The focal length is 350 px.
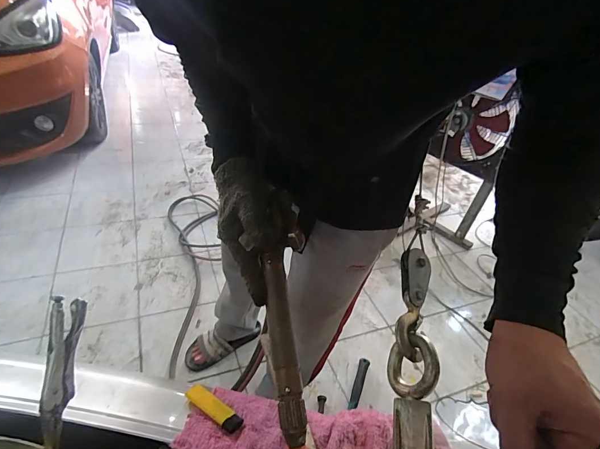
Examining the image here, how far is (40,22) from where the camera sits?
1.86m

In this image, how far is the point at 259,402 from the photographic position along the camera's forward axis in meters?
0.46

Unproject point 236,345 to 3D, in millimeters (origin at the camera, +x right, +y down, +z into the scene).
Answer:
(-226, 431, 1222)

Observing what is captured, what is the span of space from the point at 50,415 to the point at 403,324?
377mm

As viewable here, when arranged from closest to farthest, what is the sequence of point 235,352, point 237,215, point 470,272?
point 237,215 < point 235,352 < point 470,272

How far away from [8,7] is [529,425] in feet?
8.96

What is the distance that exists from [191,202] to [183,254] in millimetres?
450

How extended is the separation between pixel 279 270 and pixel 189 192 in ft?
5.95

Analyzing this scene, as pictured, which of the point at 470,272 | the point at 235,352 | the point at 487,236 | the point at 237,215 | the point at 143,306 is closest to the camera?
the point at 237,215

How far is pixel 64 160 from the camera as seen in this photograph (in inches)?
89.71

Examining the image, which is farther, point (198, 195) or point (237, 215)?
point (198, 195)

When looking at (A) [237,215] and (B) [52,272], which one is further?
(B) [52,272]

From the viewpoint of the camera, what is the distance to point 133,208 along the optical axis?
1.88m

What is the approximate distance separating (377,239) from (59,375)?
0.46 metres

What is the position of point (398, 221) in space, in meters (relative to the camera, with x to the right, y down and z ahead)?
(0.158, -0.005, 0.563)

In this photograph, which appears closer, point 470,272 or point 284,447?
point 284,447

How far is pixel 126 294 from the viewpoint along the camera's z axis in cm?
138.8

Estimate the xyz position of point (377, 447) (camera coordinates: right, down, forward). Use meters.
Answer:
(0.088, 0.256, 0.396)

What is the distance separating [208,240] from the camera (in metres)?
1.71

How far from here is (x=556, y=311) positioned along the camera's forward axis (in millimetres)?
305

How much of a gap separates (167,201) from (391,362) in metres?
1.81

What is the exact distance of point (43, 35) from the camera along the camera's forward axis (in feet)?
6.05

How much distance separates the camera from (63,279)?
1.45m
